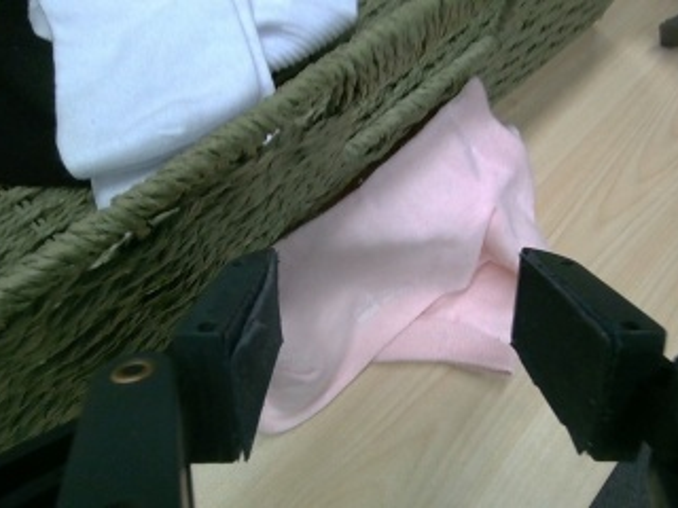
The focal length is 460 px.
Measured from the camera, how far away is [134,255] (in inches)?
4.27

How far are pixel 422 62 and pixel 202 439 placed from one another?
12.6 cm

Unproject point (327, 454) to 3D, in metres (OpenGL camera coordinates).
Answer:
(-0.005, -0.082, -0.187)

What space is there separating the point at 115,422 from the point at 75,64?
0.186m

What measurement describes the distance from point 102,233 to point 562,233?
8.37 inches

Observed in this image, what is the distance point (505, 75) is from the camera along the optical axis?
224 millimetres

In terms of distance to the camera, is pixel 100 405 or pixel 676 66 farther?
pixel 676 66

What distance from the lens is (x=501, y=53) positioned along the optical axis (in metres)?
0.195

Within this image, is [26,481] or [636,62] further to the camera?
[636,62]

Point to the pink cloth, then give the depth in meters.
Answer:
(403, 276), 0.213 meters

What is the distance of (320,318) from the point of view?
0.665 ft

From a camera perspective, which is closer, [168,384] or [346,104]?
[168,384]

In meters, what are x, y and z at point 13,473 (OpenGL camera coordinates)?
(-0.044, -0.030, -0.063)

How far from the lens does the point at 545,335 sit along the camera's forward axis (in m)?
0.088

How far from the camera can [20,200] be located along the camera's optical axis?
202 mm

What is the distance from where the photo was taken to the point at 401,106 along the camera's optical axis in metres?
0.158

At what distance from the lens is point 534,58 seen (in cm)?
24.0
